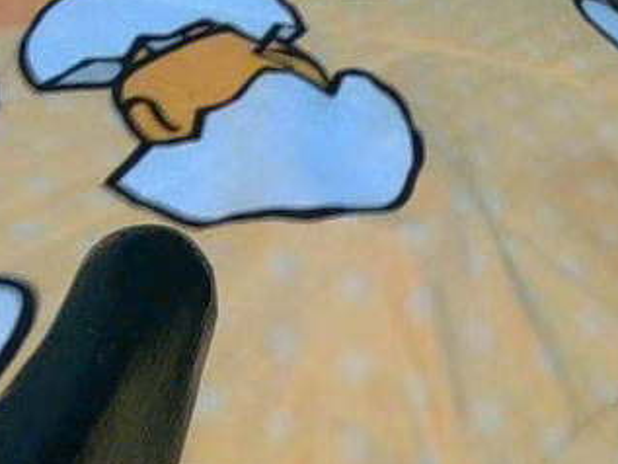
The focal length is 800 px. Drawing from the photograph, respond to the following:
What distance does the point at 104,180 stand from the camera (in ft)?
1.130

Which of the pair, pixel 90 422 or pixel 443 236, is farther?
pixel 443 236

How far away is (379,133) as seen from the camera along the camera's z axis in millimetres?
370

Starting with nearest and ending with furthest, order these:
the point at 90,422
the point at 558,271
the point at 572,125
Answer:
the point at 90,422, the point at 558,271, the point at 572,125

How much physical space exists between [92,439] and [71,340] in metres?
0.014

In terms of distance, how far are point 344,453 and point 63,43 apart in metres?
0.274

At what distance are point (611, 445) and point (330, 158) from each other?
16.9cm

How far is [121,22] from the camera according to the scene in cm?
44.2

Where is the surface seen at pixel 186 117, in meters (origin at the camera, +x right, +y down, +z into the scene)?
(-0.055, -0.052, 0.377)

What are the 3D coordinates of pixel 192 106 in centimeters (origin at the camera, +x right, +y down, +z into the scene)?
(-5.3, -5.8, 38.4)

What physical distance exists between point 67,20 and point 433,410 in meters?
0.301

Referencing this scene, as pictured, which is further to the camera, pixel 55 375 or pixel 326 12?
pixel 326 12

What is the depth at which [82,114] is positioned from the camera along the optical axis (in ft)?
1.245

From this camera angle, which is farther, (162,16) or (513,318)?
(162,16)

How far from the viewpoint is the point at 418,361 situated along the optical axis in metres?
0.278

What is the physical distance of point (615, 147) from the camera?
37.3 cm

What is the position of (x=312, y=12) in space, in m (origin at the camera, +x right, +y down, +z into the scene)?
(0.004, -0.122, 0.452)

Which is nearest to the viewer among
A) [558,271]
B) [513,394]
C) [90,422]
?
[90,422]

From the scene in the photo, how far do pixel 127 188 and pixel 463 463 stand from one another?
7.05 inches

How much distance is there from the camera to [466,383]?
10.73 inches

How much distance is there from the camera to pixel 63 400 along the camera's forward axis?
0.070 m

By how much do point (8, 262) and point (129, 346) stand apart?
9.77 inches

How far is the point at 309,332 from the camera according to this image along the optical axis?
28.5 cm
